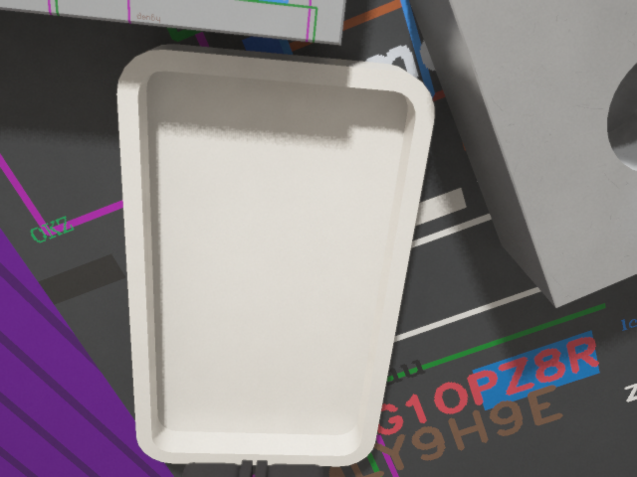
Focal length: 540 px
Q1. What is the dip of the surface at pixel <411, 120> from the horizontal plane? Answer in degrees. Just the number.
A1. 88

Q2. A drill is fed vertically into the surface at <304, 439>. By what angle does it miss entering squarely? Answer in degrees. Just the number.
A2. 89

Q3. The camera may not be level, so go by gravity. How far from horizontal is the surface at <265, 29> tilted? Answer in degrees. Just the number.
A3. 1

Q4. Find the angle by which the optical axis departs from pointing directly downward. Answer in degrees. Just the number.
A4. 25

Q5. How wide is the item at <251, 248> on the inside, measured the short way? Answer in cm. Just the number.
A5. 10.0

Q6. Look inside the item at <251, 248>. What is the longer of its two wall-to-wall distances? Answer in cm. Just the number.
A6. 17.7

